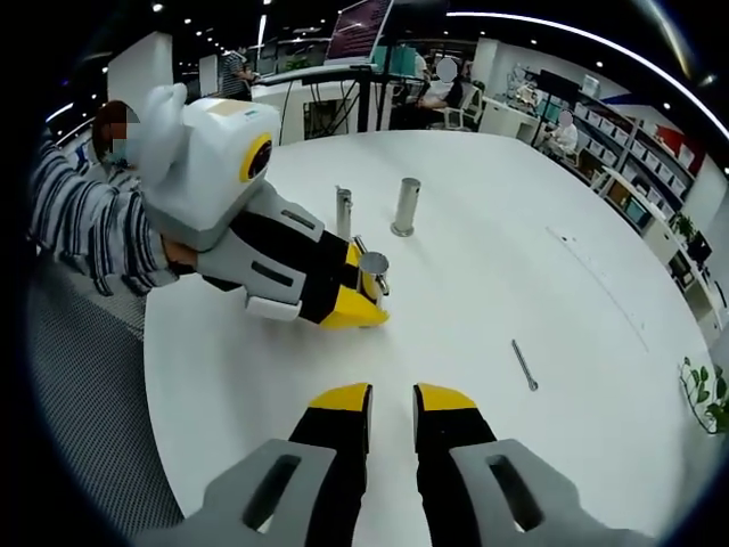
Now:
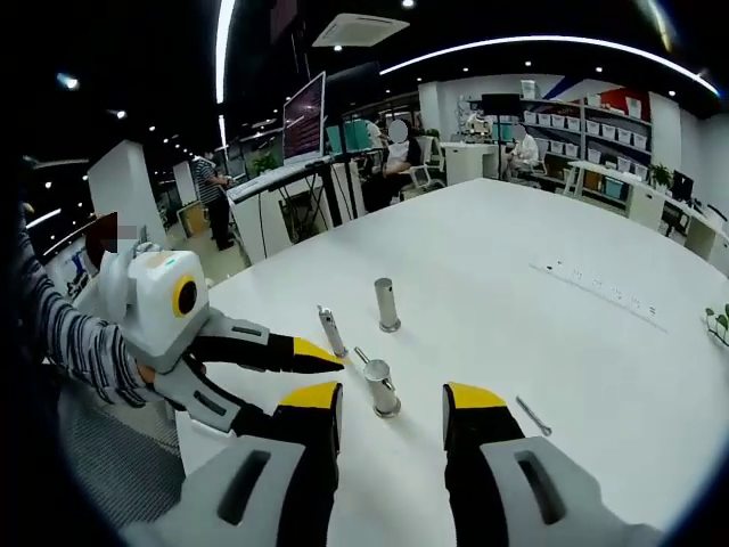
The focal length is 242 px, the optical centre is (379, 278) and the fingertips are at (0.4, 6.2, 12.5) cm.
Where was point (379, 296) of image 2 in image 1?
[403, 194]
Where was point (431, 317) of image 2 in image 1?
[444, 235]
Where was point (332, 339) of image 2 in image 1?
[340, 219]
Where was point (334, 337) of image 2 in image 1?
[343, 219]
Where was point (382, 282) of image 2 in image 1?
[410, 181]
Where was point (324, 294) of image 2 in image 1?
[343, 181]
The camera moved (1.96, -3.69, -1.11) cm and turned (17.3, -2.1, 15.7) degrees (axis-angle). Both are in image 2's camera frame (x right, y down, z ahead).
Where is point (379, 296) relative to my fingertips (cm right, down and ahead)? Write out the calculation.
Same point in image 1: (403, 194)
Lens distortion: too large to triangulate
Estimated depth ≈ 26.5 cm
Right of the camera = (x − centre x) × depth ÷ focal length = (379 − 379) × 26.5 ÷ 242 = 0.0 cm
Down from the camera = (y − centre y) × depth ÷ focal length = (296 − 278) × 26.5 ÷ 242 = 2.0 cm
From the fingertips = (right, down, depth) − fingertips = (0.0, 2.0, 26.5) − (0.4, 6.2, 12.5) = (-0.4, -4.2, 14.0) cm
If I closed now, would that point be between the fingertips? no
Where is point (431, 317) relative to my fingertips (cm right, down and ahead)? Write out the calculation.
Same point in image 1: (444, 235)
Lens distortion: too large to triangulate
Estimated depth ≈ 29.7 cm
Right of the camera ≈ 6.6 cm
Down from the camera ≈ 4.9 cm
From the fingertips = (right, down, depth) − fingertips = (6.6, 4.9, 29.7) − (0.4, 6.2, 12.5) = (6.2, -1.3, 17.2) cm
If I closed now, would that point be between the fingertips? no
